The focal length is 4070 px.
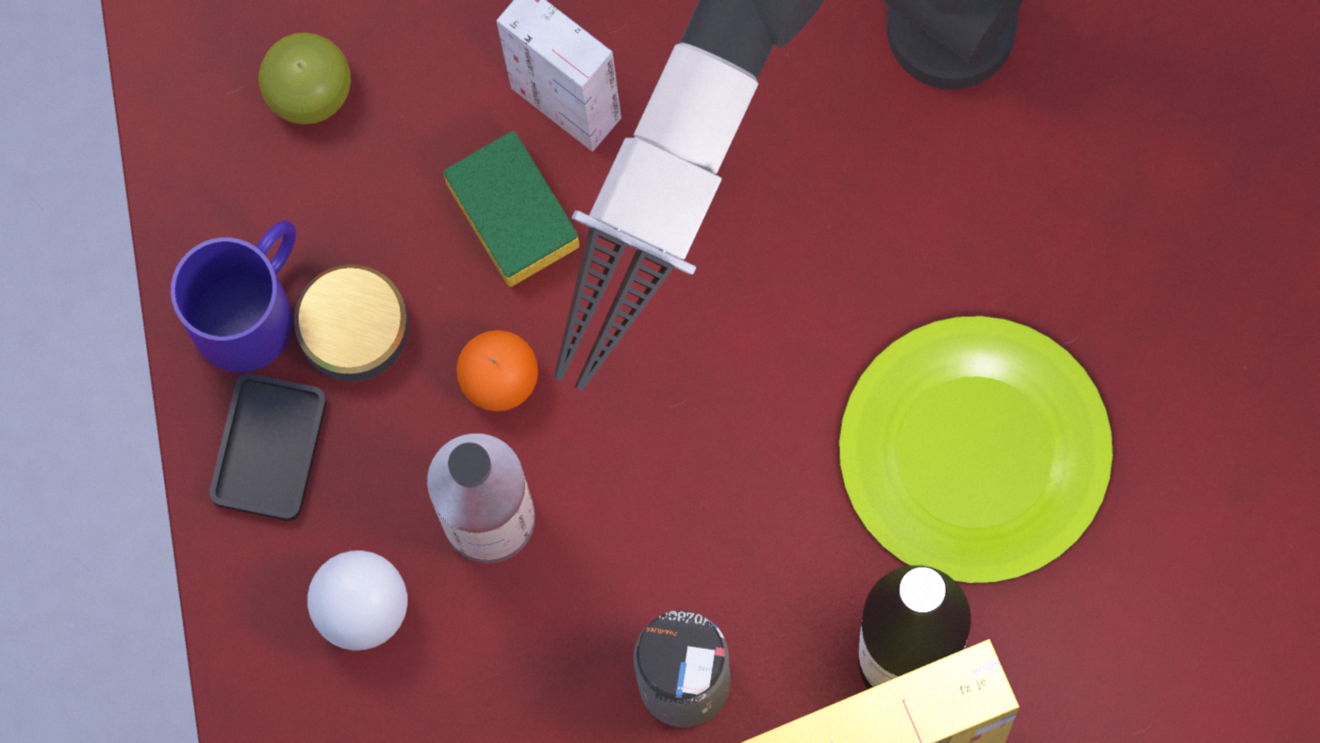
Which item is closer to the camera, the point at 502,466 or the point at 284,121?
the point at 502,466

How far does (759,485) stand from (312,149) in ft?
1.424

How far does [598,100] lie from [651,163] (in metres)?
0.332

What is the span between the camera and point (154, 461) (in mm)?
4062

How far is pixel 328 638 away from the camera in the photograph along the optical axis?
3.010m

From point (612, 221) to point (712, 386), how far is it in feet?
1.313

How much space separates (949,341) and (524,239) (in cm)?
33.1

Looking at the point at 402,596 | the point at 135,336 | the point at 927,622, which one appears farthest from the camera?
the point at 135,336

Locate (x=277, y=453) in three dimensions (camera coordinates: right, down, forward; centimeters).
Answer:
(-28.9, 6.2, 308.4)

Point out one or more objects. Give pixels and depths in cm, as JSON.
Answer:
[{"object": "tray", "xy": [268, 447], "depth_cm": 308.5}, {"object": "plate", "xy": [976, 449], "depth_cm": 306.8}]

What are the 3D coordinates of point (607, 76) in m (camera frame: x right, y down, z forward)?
(-0.039, -0.218, 3.013)

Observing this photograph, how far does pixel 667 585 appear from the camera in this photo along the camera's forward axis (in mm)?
3056

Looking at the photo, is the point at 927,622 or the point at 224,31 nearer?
the point at 927,622

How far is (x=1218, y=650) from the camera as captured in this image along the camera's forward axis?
119.40 inches

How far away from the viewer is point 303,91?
3.089m

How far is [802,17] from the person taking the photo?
275.1 cm

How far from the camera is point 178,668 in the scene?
4014 mm

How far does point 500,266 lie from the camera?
3081 millimetres
